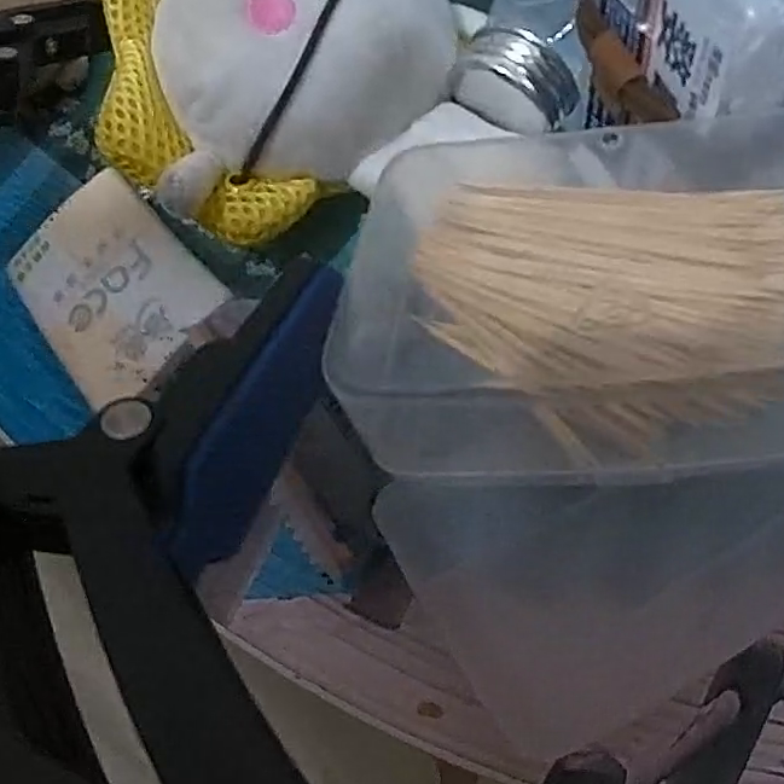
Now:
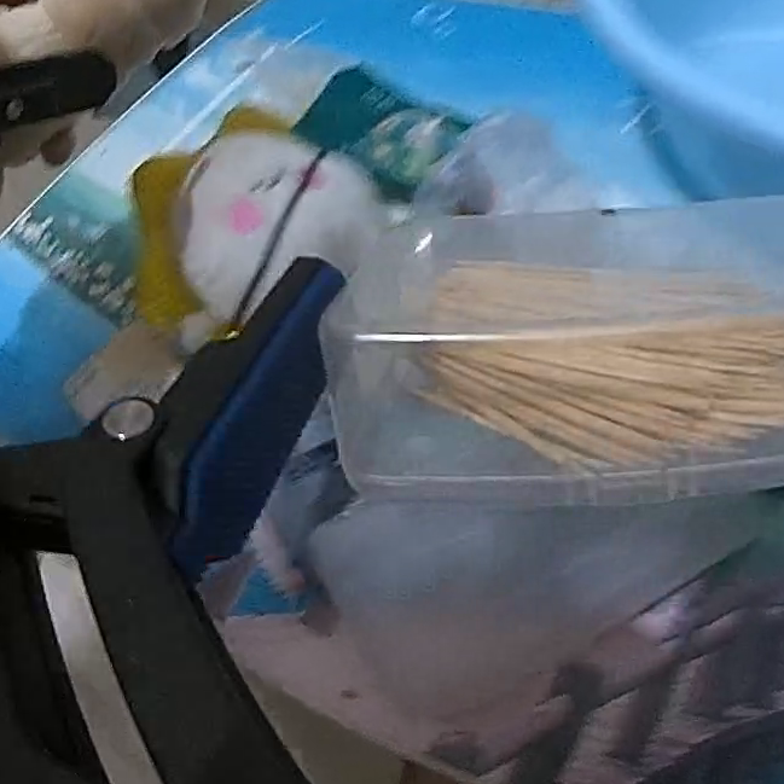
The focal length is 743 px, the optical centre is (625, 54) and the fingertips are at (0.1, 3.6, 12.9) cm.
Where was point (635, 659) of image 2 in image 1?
out of view
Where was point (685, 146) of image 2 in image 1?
out of view
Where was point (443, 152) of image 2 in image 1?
out of view
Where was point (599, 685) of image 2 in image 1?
[781, 672]
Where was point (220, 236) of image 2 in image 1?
[230, 40]
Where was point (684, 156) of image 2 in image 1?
out of view
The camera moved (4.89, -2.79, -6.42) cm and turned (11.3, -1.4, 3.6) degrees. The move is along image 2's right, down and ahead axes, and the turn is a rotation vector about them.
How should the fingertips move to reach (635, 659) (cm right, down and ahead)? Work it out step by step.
Match in image 1: out of view, so can't triangulate
Depth ≈ 15.3 cm
Right of the camera ≈ 0.3 cm
Down from the camera ≈ 16.6 cm
From the fingertips = (right, down, depth) − fingertips = (0.3, 16.6, 15.3) − (0.1, 3.6, 12.9) = (0.2, 13.0, 2.4) cm
If I closed now, would that point be between the fingertips? no
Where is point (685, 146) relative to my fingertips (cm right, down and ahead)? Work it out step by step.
Match in image 1: out of view, so can't triangulate
Depth ≈ 28.8 cm
Right of the camera = (x − centre x) × depth ÷ focal length = (685 − 625) × 28.8 ÷ 743 = 2.3 cm
Down from the camera = (y − centre y) × depth ÷ focal length = (146 − 54) × 28.8 ÷ 743 = 3.6 cm
From the fingertips = (right, down, depth) − fingertips = (2.3, 3.6, 28.8) − (0.1, 3.6, 12.9) = (2.2, 0.0, 15.9) cm
If I closed now, would that point be between the fingertips? no
